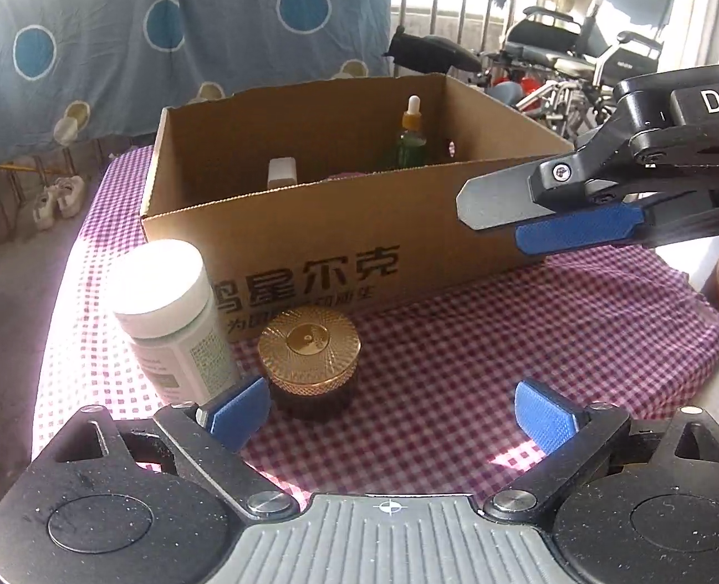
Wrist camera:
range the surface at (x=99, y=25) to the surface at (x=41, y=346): 104.8 cm.
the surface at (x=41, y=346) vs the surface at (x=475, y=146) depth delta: 41.1 cm.
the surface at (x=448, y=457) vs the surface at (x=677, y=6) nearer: The surface at (x=448, y=457).
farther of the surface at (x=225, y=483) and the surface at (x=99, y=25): The surface at (x=99, y=25).
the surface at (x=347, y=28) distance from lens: 132.4 cm.
